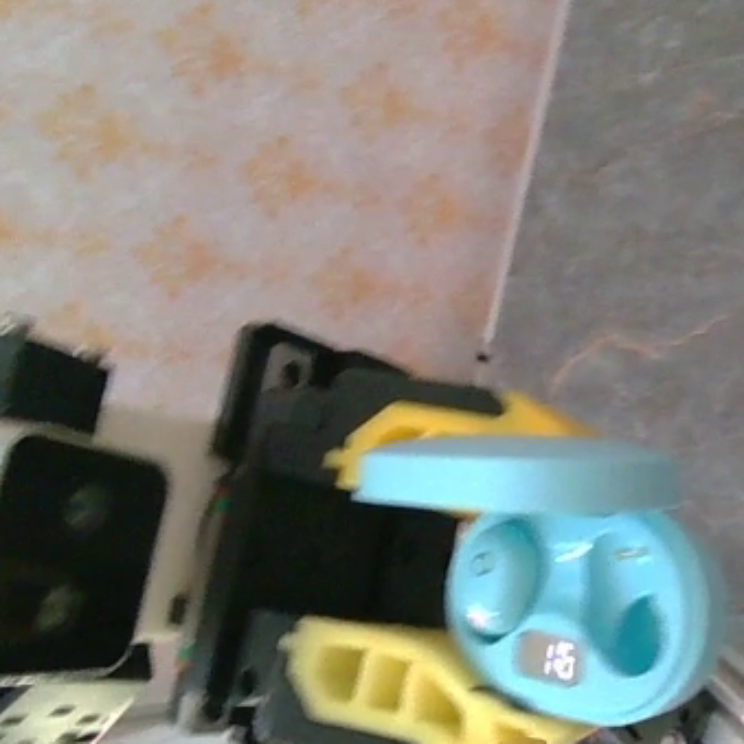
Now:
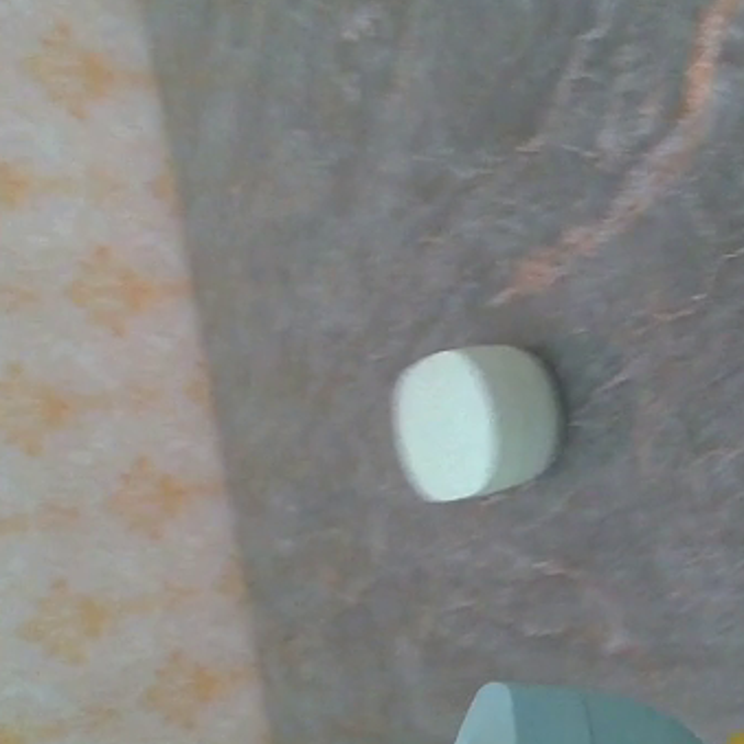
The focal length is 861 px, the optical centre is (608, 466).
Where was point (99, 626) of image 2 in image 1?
[395, 119]
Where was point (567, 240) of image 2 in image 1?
out of view
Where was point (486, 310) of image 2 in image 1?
out of view
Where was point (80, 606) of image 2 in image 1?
[388, 93]
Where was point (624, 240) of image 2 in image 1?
out of view
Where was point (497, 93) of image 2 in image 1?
out of view
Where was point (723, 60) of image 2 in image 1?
out of view
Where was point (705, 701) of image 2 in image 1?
out of view
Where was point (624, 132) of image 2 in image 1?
out of view
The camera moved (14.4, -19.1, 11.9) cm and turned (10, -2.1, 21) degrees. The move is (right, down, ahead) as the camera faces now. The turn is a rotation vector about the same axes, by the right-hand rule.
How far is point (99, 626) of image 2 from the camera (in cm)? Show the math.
In image 1: (395, 119)
Lens distortion: small
Corrected for the turn = (395, 119) rotated by (-10, 2.1, -21) degrees = (359, 370)
Parallax in x = 359 − 99 = 260 px
Pixels from centre = 359 − 608 = -249 px
Depth = (focal length × move right − pixels from centre × move ahead) / parallax = (861 × 14.4 − (-249) × 11.9) / 260 = (12398.4 − (-2963.1)) / 260 = 15361.5 / 260 = 59.1 cm
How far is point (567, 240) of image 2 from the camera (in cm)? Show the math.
In image 1: out of view, so can't triangulate
Depth ≈ 21.8 cm
